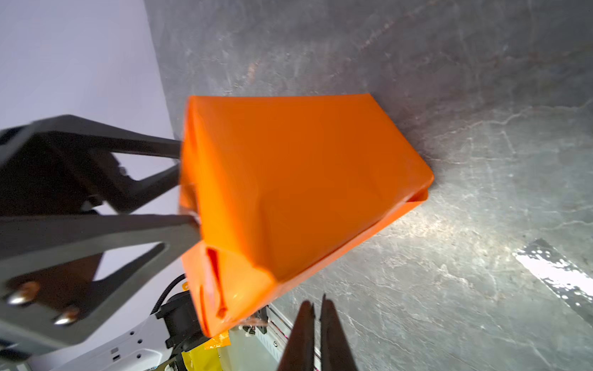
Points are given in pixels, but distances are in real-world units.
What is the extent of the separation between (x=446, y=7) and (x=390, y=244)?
0.520ft

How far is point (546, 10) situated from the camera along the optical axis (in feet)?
0.316

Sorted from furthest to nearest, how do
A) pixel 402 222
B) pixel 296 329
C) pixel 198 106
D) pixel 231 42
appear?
1. pixel 231 42
2. pixel 402 222
3. pixel 198 106
4. pixel 296 329

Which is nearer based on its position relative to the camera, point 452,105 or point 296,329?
point 296,329

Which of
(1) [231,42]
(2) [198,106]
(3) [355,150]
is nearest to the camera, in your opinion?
(2) [198,106]

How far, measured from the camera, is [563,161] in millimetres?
105

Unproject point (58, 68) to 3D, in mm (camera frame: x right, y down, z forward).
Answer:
(-477, -222, 517)

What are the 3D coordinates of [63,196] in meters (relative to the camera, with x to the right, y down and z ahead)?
(-0.133, 0.006, 0.150)

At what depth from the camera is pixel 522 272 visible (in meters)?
0.130

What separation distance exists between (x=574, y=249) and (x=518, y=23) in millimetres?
109

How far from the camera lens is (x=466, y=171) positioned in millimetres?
139

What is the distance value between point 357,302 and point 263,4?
0.997 ft

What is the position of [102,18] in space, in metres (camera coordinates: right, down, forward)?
(-0.406, -0.329, 0.528)

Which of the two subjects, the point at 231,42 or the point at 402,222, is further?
the point at 231,42

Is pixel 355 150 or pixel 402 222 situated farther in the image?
pixel 402 222

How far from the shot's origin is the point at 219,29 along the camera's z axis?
1.063 feet

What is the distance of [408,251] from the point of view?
7.31 inches

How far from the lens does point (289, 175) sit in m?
0.096

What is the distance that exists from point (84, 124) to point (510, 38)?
235 mm

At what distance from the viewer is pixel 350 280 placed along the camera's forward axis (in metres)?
0.249

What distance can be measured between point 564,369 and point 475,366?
0.175 ft

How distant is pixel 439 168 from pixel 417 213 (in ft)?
0.122

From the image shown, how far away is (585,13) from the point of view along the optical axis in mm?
88
